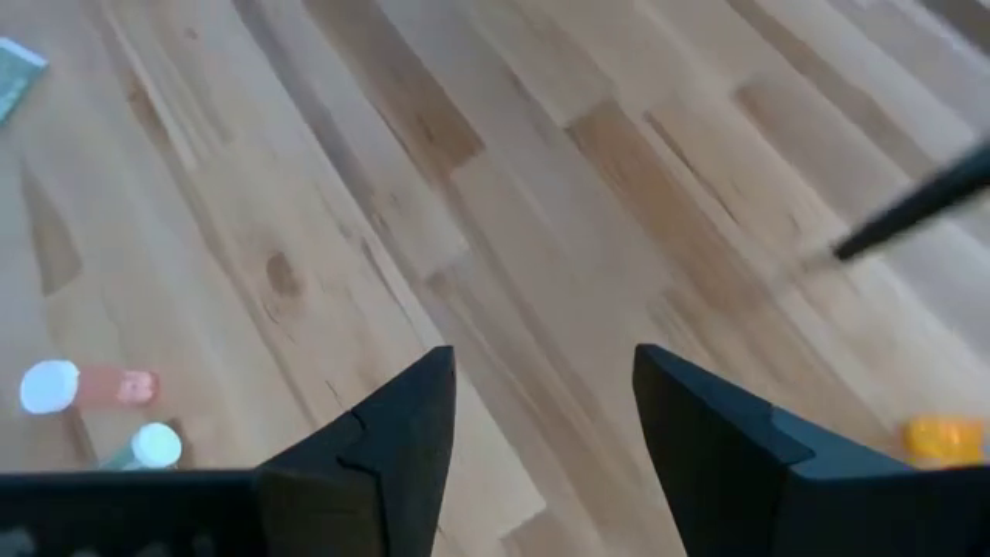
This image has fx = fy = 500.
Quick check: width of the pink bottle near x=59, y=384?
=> Roughly 2.3 cm.
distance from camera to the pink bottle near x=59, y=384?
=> Roughly 25.5 cm.
